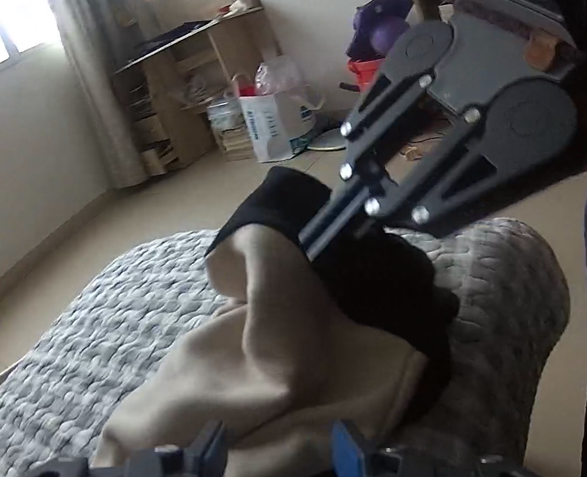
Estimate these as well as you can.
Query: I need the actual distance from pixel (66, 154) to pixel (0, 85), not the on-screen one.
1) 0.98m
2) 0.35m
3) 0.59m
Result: 3
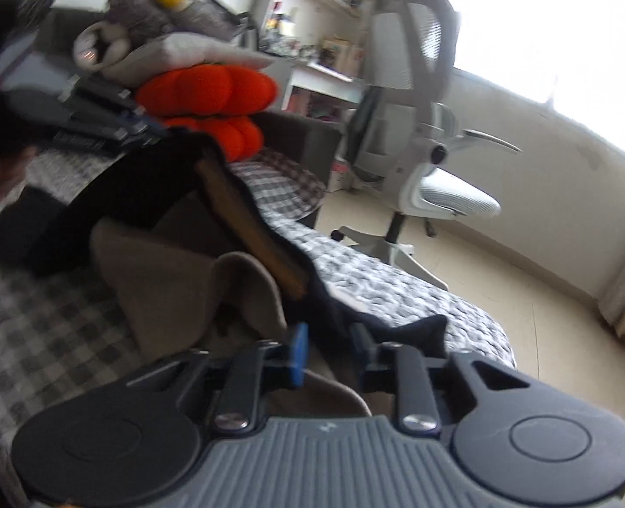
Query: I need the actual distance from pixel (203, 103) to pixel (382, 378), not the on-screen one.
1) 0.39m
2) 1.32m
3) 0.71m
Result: 3
